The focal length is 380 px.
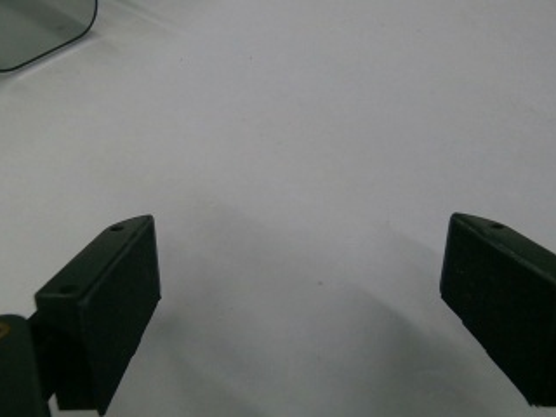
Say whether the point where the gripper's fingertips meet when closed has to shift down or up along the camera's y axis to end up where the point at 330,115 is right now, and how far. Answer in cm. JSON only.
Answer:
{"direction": "up", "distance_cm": 4.6}

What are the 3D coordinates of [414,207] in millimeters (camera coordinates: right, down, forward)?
(49, 0, 138)

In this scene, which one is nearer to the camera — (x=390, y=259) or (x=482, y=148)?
(x=390, y=259)

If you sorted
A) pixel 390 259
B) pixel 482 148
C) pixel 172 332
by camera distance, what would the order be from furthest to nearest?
pixel 482 148, pixel 390 259, pixel 172 332

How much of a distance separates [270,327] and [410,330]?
0.135ft

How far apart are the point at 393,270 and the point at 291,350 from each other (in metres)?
0.043

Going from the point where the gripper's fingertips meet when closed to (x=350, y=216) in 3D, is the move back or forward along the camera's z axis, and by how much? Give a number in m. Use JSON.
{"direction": "forward", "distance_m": 0.019}

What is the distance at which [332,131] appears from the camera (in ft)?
0.511

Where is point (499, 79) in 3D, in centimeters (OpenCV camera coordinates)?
(11.1, -6.5, 19.2)

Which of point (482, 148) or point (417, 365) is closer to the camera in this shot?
point (417, 365)

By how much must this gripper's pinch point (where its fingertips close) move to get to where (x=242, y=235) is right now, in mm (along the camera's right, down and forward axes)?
(-17, 2, 10)

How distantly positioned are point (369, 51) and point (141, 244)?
164mm

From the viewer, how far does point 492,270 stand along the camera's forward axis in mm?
76

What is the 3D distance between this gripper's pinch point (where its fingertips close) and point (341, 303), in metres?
0.026

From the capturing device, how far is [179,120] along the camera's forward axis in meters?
0.149

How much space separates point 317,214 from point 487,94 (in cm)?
11.6

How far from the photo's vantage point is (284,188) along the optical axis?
135mm

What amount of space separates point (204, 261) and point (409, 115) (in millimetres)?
111

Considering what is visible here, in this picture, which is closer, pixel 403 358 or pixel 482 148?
pixel 403 358

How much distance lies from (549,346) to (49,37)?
0.670 feet

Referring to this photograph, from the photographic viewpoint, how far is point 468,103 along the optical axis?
0.580 ft

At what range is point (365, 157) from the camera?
5.87 inches

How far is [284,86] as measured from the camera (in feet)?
0.553

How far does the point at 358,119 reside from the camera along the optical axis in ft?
0.531

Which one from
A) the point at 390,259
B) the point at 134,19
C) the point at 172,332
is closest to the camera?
the point at 172,332

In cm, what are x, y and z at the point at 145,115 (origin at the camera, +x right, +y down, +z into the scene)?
(-5.3, -3.7, 14.8)

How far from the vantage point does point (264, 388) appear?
0.320 ft
